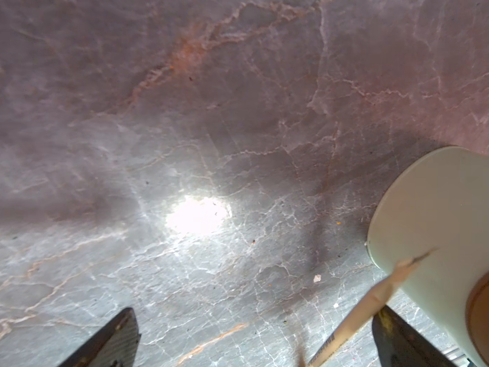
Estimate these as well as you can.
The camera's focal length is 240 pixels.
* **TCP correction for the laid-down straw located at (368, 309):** 4.6 cm to the right; 0.2 cm up
